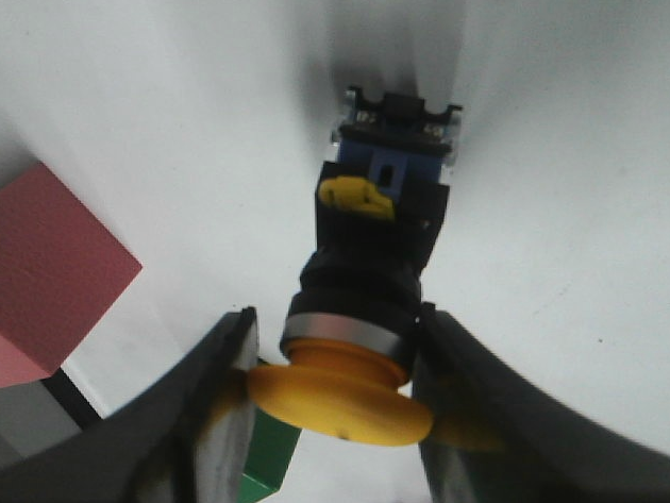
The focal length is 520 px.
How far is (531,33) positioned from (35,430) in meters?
0.349

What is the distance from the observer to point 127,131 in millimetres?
186

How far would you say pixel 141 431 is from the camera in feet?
0.233

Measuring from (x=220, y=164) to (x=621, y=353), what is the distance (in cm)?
15.3

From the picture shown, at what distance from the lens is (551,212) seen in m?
0.153

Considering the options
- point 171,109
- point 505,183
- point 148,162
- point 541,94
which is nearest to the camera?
point 541,94

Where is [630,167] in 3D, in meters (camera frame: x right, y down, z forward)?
(0.077, -0.022, 0.136)

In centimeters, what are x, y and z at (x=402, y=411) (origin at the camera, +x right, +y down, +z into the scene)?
(1.2, 2.9, 9.5)

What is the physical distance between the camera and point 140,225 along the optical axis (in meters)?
0.219

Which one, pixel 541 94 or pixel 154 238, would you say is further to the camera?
pixel 154 238

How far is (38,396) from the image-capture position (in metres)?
0.330

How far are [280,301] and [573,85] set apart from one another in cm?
14.1

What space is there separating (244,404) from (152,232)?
127 mm

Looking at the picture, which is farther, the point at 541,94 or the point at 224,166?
the point at 224,166

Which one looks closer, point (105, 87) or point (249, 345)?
point (249, 345)

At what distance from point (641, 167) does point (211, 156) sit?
13.2cm

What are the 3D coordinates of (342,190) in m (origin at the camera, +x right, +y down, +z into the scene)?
(0.002, -0.013, 0.109)

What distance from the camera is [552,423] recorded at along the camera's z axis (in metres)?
0.072

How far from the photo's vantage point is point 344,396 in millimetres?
92

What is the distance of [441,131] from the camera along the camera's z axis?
0.384 feet

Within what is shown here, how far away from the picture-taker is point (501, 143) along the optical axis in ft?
0.470

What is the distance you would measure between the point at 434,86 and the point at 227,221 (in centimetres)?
9.9

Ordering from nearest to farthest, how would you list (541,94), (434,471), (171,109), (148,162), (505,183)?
1. (434,471)
2. (541,94)
3. (505,183)
4. (171,109)
5. (148,162)
